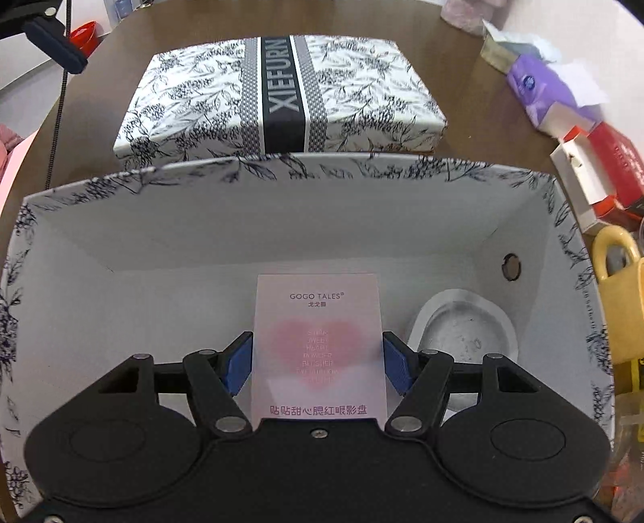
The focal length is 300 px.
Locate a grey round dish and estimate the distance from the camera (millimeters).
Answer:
[467, 326], 184 millimeters

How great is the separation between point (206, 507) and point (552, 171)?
17.33 inches

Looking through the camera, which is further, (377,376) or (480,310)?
(480,310)

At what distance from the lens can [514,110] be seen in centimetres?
33.0

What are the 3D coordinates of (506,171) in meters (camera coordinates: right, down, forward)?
(0.098, -0.057, 0.134)

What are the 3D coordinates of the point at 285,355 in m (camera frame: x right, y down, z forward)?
(-0.018, 0.034, 0.125)

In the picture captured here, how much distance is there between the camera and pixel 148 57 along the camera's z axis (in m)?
0.276

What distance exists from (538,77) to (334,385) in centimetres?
46.8

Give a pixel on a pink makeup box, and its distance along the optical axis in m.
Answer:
[317, 322], 0.132 m

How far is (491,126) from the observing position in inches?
11.78

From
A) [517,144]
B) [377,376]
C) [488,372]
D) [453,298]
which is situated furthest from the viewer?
[517,144]

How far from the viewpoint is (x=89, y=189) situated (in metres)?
0.105

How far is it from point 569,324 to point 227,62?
13.50 inches

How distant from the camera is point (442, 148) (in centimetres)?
26.1

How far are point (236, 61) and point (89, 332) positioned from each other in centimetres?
26.4

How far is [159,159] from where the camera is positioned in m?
0.201

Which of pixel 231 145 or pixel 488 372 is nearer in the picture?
pixel 488 372

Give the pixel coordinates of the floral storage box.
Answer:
(281, 193)

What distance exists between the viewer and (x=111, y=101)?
0.770 feet

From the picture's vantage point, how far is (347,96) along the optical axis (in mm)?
216
